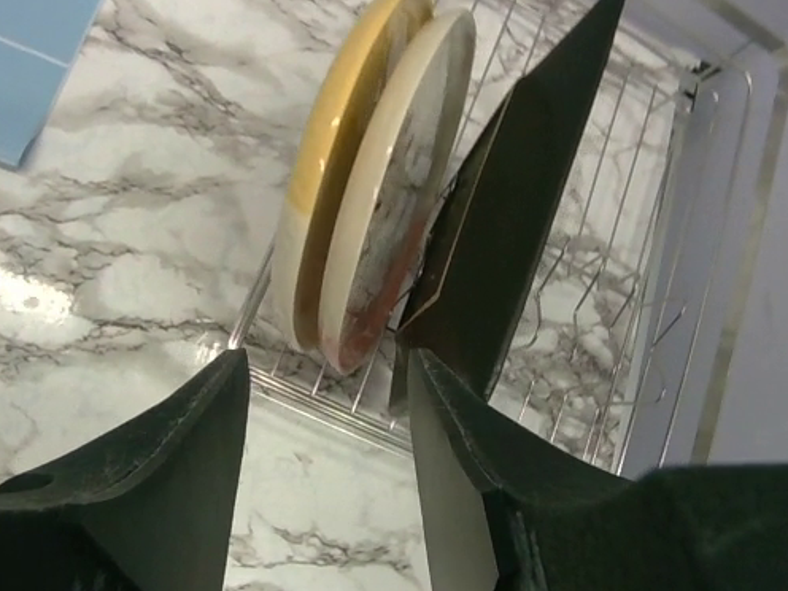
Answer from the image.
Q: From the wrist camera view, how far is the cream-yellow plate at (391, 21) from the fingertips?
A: 183mm
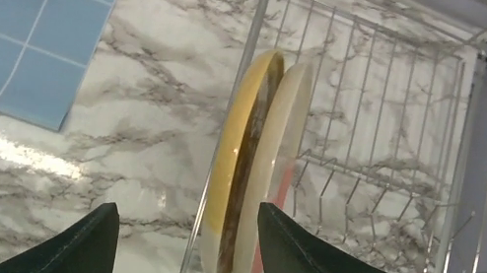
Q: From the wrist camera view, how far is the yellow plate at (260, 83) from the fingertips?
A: 141mm
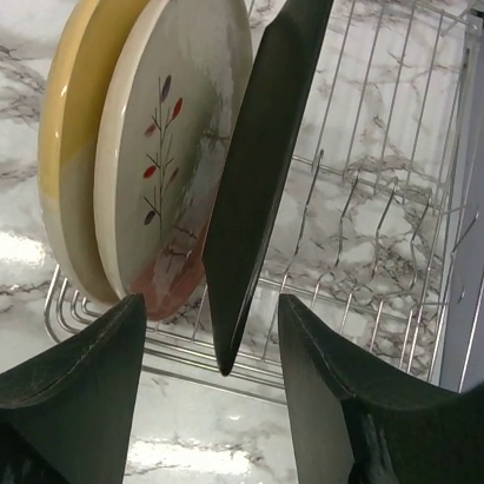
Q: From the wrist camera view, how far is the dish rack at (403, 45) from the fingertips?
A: 422mm
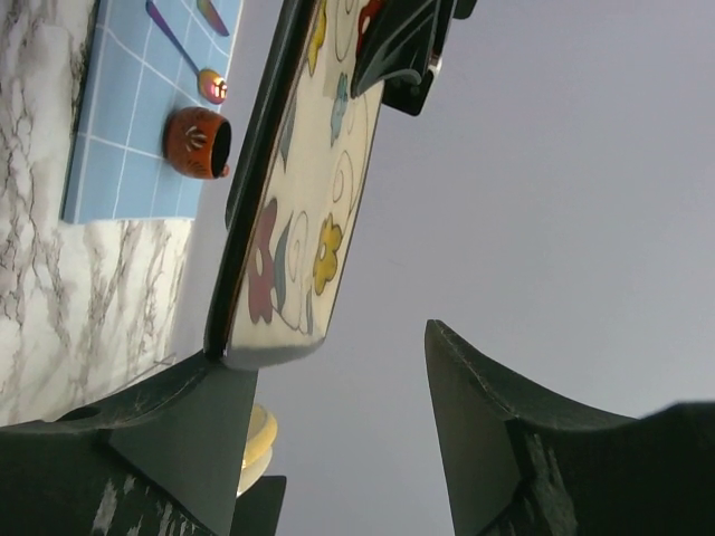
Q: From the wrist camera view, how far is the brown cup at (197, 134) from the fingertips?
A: 414mm
